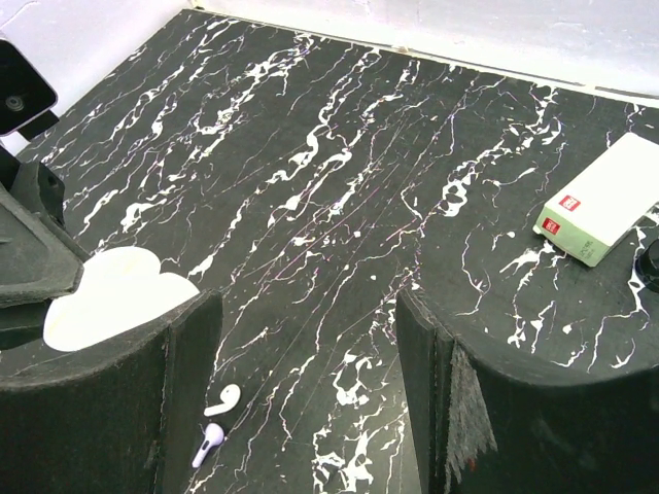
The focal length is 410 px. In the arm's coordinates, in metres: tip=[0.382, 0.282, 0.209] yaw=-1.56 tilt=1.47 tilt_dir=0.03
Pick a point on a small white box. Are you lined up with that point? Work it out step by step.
Small white box: pixel (593, 211)
Where the gripper would land if lowered straight down: (370, 407)
Offset right in the image ≈ 0.185 m
Offset up in the image ≈ 0.123 m
Image right, in the arm's axes = (cos(yaw), sin(yaw)) = (cos(-1.56), sin(-1.56)) = (0.011, -1.000)
Image up, in the arm's axes = (-sin(yaw), cos(yaw)) = (1.000, 0.011)
Move = offset right · image right + offset up · image up = 0.185 · (0.011, -1.000) + 0.123 · (1.000, 0.011) = (0.125, -0.184) m
Goal = tip + move = (0.382, 0.282) + (0.125, -0.184) = (0.507, 0.098) m
Length of the move = √(0.125² + (-0.184)²) = 0.222 m
Lined up (within 0.02 m)? 0.222 ≥ 0.02, so no
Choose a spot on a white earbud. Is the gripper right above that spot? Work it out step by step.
White earbud: pixel (230, 395)
Where the gripper would land if lowered straight down: (370, 407)
Offset right in the image ≈ -0.111 m
Offset up in the image ≈ 0.014 m
Image right, in the arm's axes = (cos(yaw), sin(yaw)) = (cos(-1.56), sin(-1.56)) = (0.011, -1.000)
Image up, in the arm's axes = (-sin(yaw), cos(yaw)) = (1.000, 0.011)
Move = offset right · image right + offset up · image up = -0.111 · (0.011, -1.000) + 0.014 · (1.000, 0.011) = (0.013, 0.111) m
Goal = tip + move = (0.382, 0.282) + (0.013, 0.111) = (0.395, 0.393) m
Length of the move = √(0.013² + 0.111²) = 0.112 m
Lined up (within 0.02 m)? 0.112 ≥ 0.02, so no
